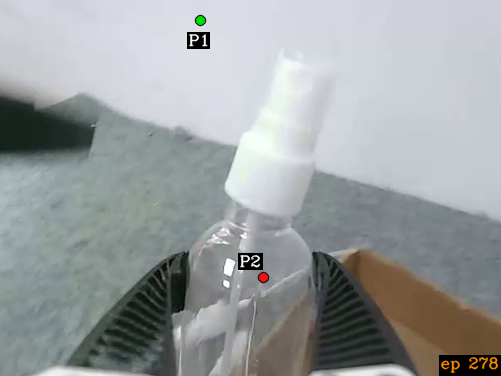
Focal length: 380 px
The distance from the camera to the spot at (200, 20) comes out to 0.494m.
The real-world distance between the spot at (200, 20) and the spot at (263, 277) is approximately 0.455m.
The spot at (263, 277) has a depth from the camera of 0.116m.
